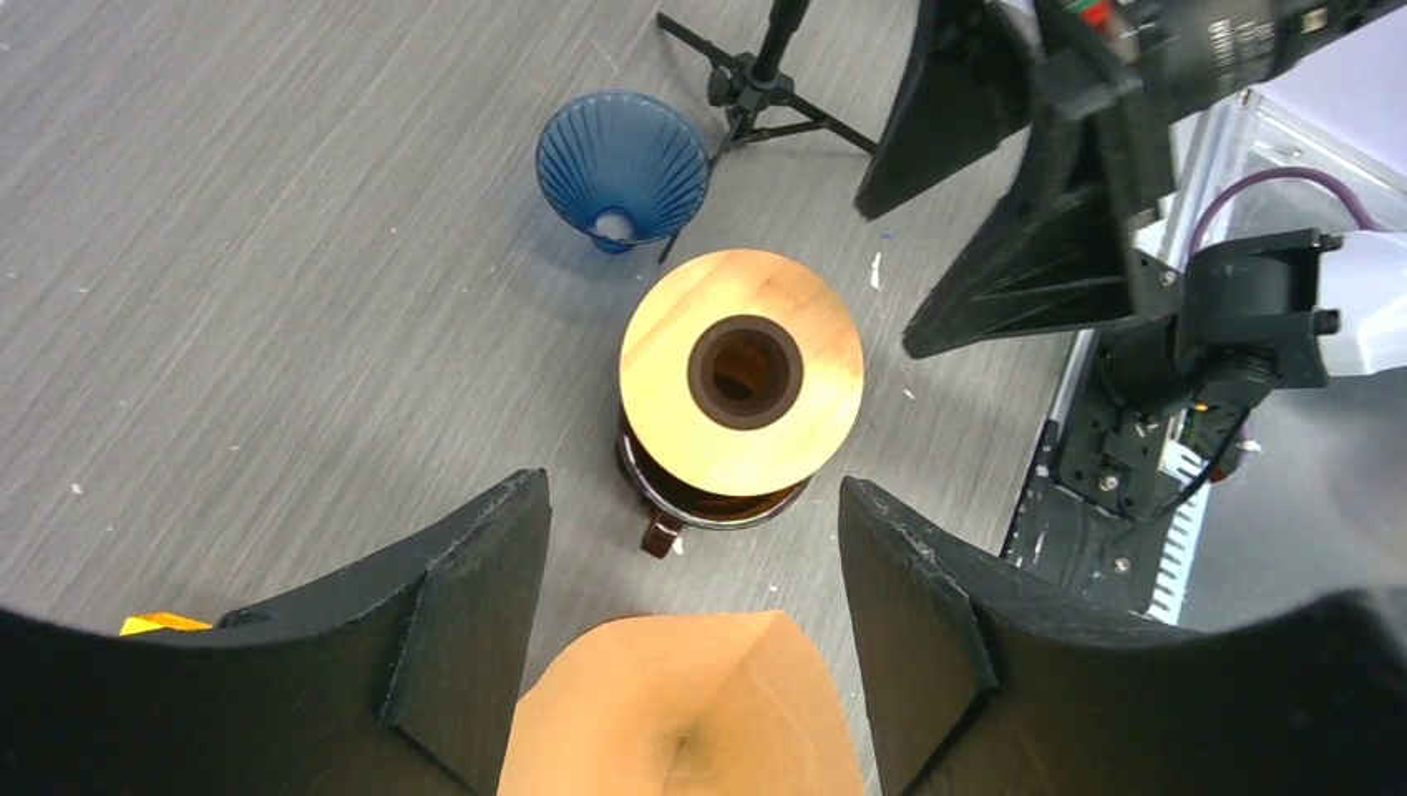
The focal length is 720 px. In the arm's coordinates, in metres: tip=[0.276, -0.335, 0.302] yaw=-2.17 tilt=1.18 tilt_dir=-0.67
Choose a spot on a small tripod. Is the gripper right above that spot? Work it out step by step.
Small tripod: pixel (749, 87)
Spot straight below the gripper: (613, 574)
Error right in the picture ≈ 0.067 m
Error up in the picture ≈ 0.282 m
Picture right, in the arm's axes = (cos(yaw), sin(yaw)) = (cos(-2.17), sin(-2.17)) = (-0.564, -0.826)
Picture up, in the arm's axes = (-sin(yaw), cos(yaw)) = (0.826, -0.564)
Move = error right · picture right + error up · picture up = 0.067 · (-0.564, -0.826) + 0.282 · (0.826, -0.564) = (0.195, -0.214) m
Target = tip + move = (0.276, -0.335) + (0.195, -0.214) = (0.471, -0.549) m
Distance to move = √(0.195² + (-0.214)²) = 0.290 m
Lined up (within 0.02 m)? 0.290 ≥ 0.02, so no
